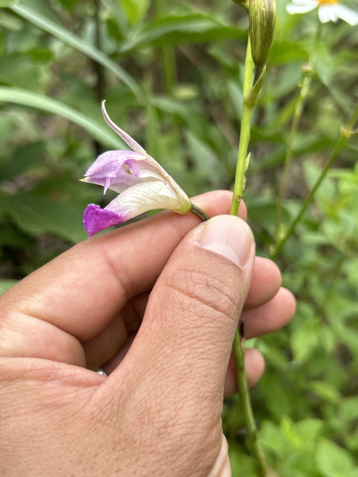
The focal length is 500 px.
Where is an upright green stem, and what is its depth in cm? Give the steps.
Location: (294, 128)
Endpoints: (277, 243), (319, 21)
Size in the image = sqrt((319 - 277)^2 + (243 - 21)^2) = 226 px
Real size: about 8.4 cm
Depth = focal length * real size / size in the image = 500 * 8.4 / 226 = 18.6 cm
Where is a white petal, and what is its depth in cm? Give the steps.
Location: (142, 200)
Endpoints: (105, 208), (176, 195)
Size in the image = sqrt((176 - 105)^2 + (208 - 195)^2) = 72 px
Real size: about 2.2 cm
Depth = focal length * real size / size in the image = 500 * 2.2 / 72 = 15.3 cm
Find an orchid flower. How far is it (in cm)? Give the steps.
Location: (130, 185)
Endpoints: (81, 179), (188, 197)
Size in the image = sqrt((188 - 81)^2 + (197 - 179)^2) = 109 px
Real size: about 3.3 cm
Depth = focal length * real size / size in the image = 500 * 3.3 / 109 = 15.1 cm
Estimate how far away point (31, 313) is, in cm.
15.2
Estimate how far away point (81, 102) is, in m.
0.235
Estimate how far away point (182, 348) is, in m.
0.137
